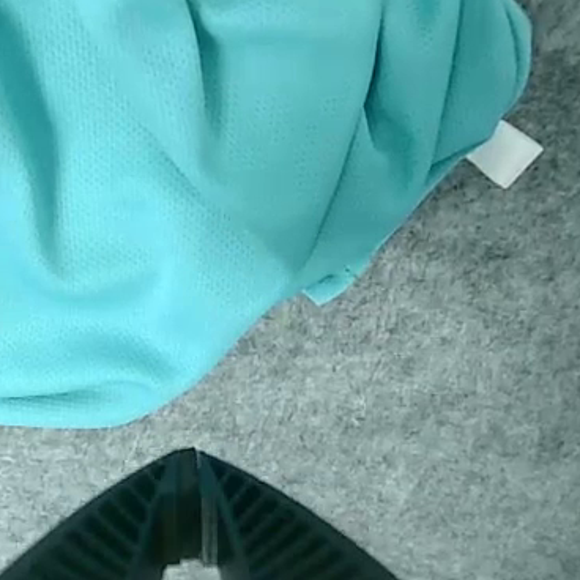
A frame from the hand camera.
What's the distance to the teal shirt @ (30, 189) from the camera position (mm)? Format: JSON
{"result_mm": 155}
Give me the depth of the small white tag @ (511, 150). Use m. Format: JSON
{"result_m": 0.167}
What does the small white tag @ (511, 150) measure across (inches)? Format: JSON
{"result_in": 0.5}
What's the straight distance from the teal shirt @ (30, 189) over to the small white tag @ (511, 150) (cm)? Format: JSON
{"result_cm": 11.0}
